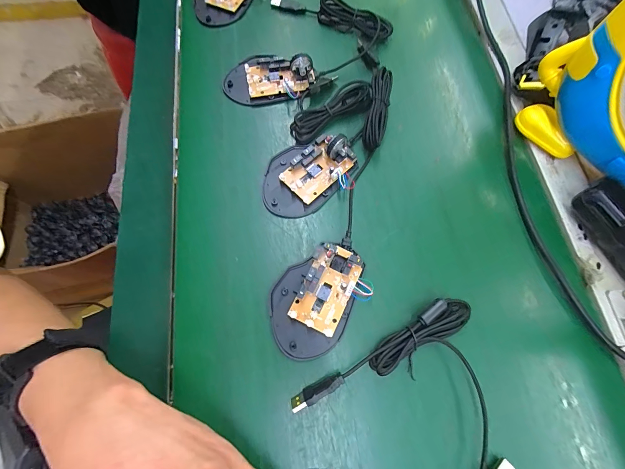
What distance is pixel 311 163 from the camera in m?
0.317

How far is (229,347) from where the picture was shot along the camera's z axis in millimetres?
260

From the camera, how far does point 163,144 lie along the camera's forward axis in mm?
321

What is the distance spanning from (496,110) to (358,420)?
373mm

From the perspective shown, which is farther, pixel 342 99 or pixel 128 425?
pixel 342 99

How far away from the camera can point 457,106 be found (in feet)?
1.171

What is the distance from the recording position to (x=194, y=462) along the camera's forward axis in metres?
0.184

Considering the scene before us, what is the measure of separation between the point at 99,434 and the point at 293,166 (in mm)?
257

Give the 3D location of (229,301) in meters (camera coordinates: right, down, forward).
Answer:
(-0.078, 0.063, 0.280)

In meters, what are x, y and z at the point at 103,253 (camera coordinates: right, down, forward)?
(-0.453, 0.040, 0.649)

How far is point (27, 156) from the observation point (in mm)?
905

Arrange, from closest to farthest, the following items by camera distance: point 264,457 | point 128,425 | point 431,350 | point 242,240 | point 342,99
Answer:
point 128,425 < point 264,457 < point 431,350 < point 242,240 < point 342,99

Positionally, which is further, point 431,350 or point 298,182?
point 298,182

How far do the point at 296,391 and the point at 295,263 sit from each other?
4.42 inches

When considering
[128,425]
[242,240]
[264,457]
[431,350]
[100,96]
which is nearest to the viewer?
[128,425]

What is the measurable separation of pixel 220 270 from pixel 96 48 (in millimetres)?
1869

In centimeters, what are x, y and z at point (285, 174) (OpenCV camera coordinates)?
(-2.8, -6.3, 31.5)

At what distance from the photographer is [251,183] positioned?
1.044ft

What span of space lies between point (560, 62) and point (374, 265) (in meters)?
0.275

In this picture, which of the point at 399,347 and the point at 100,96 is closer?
the point at 399,347

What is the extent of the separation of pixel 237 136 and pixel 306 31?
0.192 metres

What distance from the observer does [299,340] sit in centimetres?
26.7

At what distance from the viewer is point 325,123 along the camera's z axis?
13.41 inches
